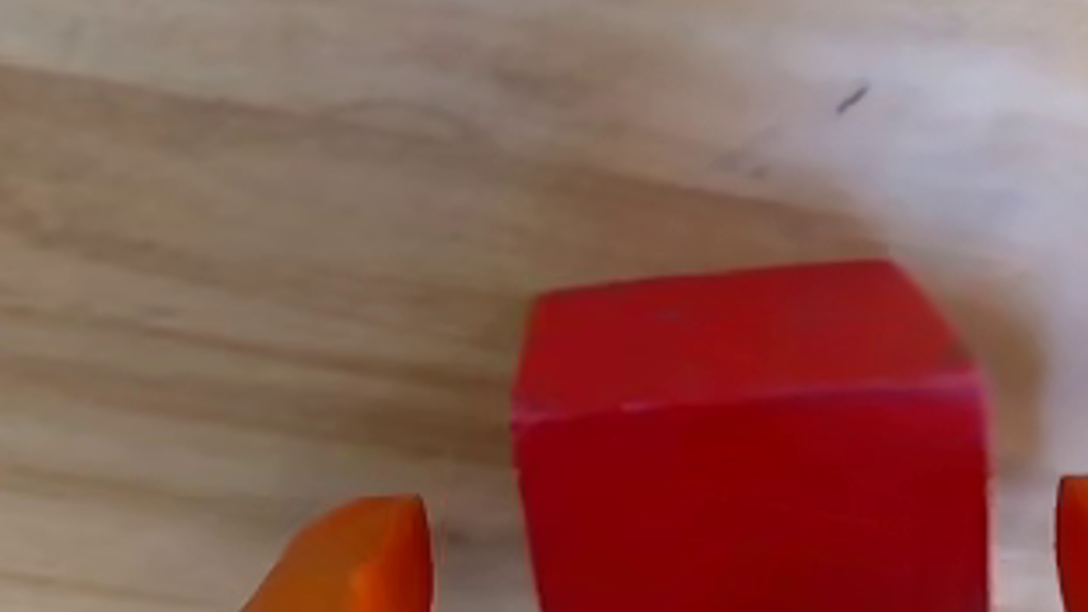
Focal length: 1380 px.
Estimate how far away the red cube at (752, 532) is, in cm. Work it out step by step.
Real span: about 3.8 cm
Opposite edges: (533, 556), (985, 508)
Span in the image = sqrt((985 - 533)^2 + (556 - 508)^2) = 455 px
Depth = focal length * real span / span in the image = 1380 * 3.8 / 455 = 11.5 cm
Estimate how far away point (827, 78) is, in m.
0.143
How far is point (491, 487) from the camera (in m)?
0.159
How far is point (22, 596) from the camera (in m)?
0.162
